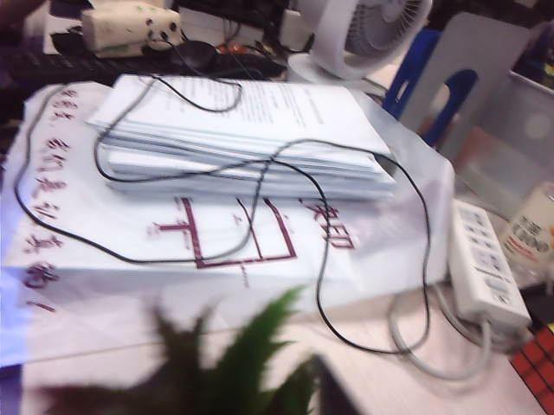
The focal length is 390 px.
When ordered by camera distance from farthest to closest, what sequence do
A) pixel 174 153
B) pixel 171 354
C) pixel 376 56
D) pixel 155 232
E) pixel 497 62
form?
pixel 376 56, pixel 497 62, pixel 174 153, pixel 155 232, pixel 171 354

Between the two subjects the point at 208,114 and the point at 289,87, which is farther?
the point at 289,87

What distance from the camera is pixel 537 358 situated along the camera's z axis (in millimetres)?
343

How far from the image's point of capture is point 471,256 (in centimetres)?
41.5

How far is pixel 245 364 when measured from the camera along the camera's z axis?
0.31 m

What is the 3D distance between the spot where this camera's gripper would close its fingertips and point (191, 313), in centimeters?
24.1

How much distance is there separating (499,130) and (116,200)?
0.53 meters

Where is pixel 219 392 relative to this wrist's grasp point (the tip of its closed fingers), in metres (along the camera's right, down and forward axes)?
(-0.036, 0.096, 0.187)

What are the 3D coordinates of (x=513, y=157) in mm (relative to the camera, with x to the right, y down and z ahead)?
(330, -69, 563)

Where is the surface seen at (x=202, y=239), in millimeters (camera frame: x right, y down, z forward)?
(-73, 30, 361)

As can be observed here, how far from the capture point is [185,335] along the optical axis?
310mm

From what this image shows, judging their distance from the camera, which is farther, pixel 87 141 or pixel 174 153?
pixel 87 141

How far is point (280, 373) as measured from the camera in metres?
0.31

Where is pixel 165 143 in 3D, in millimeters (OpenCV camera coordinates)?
(-114, -61, 387)

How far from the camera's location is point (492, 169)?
0.59m

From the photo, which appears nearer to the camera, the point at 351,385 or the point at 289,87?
the point at 351,385

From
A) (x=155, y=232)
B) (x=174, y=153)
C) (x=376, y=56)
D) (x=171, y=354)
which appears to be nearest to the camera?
(x=171, y=354)

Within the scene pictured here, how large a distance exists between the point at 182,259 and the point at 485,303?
27.5 centimetres

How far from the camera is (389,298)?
395 millimetres

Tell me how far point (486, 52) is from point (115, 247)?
50.2 centimetres

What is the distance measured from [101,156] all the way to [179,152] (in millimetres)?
71

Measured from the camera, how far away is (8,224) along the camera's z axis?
0.34 m

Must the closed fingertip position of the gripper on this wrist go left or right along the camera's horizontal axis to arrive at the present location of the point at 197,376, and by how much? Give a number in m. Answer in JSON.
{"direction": "left", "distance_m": 0.052}

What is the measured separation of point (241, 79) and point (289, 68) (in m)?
0.15

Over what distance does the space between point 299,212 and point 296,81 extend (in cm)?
38.1

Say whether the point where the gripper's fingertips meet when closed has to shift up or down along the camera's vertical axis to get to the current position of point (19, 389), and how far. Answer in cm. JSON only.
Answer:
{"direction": "down", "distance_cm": 8.2}

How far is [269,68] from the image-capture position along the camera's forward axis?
0.67 metres
